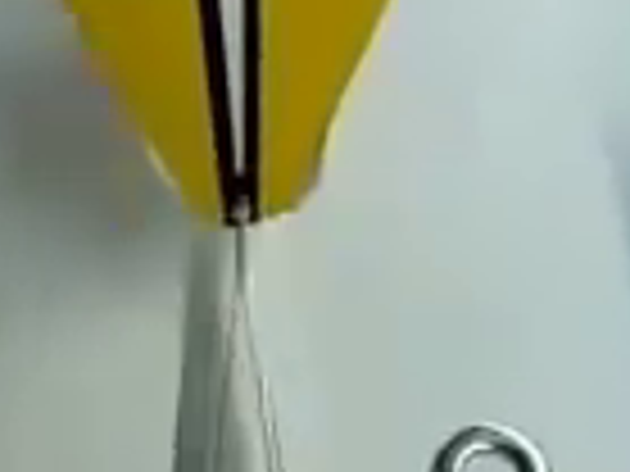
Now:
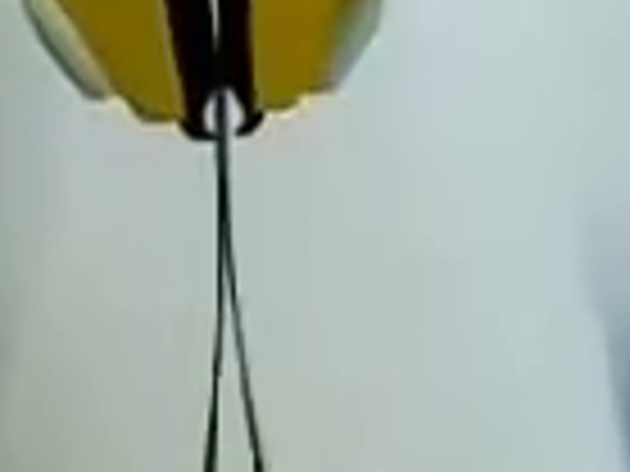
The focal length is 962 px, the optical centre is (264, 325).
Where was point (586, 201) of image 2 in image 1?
[611, 90]
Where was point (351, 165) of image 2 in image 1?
hidden
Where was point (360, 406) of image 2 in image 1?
[362, 287]
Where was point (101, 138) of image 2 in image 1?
hidden
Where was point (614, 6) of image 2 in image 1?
out of view
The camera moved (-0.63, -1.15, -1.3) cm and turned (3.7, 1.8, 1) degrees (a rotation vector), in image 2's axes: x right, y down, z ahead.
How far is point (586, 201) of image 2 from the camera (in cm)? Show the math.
Same point in image 1: (611, 90)
Lens distortion: too large to triangulate
Depth by eye ≈ 22.7 cm
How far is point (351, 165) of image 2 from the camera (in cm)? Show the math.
Same point in image 1: hidden, so can't triangulate
Depth by eye ≈ 23.1 cm
